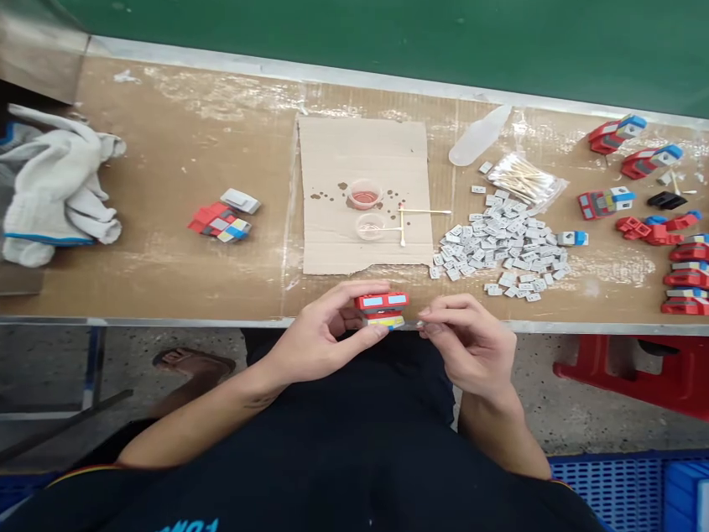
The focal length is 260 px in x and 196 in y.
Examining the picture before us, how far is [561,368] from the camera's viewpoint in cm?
104.3

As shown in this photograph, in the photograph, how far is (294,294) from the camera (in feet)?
1.035

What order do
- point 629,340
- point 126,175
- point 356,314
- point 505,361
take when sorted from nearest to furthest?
point 505,361
point 356,314
point 126,175
point 629,340

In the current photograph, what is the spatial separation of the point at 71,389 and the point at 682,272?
1662mm

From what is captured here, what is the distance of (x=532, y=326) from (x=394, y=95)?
43.8cm

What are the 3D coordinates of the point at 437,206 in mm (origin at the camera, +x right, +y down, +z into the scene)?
(107, -100, 329)

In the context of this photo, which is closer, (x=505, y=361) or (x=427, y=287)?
(x=505, y=361)

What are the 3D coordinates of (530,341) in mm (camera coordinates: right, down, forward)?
(774, 440, 1081)

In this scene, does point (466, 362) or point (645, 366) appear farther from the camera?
point (645, 366)

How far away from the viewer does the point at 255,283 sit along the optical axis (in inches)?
12.41

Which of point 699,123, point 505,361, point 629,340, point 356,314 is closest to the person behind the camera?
point 505,361

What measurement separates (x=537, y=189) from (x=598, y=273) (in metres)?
0.174

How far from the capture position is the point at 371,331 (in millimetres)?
223

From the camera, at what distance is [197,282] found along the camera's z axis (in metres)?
0.313

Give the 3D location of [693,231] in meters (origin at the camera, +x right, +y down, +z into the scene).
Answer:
(0.503, -0.068, 0.348)

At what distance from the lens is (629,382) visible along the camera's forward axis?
3.000 ft

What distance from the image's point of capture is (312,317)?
0.227m

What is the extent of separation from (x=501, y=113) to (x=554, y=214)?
0.187m

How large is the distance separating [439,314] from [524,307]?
0.666 feet

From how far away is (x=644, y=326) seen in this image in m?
0.337

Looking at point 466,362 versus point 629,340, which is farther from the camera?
point 629,340

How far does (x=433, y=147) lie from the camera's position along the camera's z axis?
0.334m

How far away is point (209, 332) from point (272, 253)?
0.923 meters
